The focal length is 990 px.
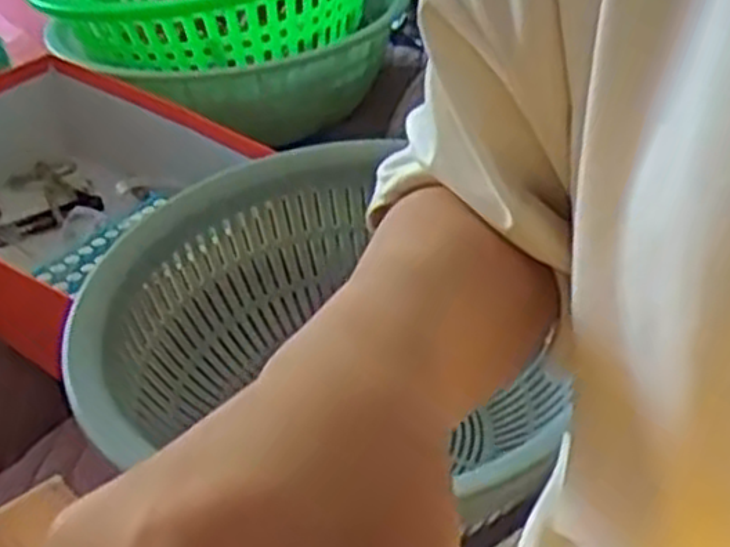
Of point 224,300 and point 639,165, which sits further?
point 224,300

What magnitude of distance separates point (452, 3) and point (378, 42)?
1.847 ft

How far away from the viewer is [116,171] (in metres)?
0.815

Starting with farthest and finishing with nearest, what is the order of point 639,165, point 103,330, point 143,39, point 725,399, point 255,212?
point 143,39, point 255,212, point 103,330, point 639,165, point 725,399

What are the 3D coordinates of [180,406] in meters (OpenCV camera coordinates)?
(-0.104, 0.075, 0.561)

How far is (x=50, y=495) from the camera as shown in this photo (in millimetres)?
436

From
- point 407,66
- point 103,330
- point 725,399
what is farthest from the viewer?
point 407,66

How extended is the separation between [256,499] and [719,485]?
0.132 m

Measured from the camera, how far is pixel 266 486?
163mm

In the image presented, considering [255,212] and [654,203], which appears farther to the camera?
[255,212]

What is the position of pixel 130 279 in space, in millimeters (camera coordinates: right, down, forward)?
(-125, 3, 533)

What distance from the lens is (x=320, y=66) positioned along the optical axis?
811 mm

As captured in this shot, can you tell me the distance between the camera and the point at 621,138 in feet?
0.870

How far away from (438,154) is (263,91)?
481 millimetres

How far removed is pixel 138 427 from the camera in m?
0.512

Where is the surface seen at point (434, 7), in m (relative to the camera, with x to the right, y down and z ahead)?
(0.021, -0.082, 0.301)

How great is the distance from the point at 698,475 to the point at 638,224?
0.067m

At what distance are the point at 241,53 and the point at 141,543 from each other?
0.670 meters

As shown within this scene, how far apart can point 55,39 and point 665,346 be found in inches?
27.79

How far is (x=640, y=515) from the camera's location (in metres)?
0.264

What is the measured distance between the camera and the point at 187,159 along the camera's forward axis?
799mm

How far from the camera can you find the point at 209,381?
58.8 cm

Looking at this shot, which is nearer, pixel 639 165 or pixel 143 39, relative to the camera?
pixel 639 165
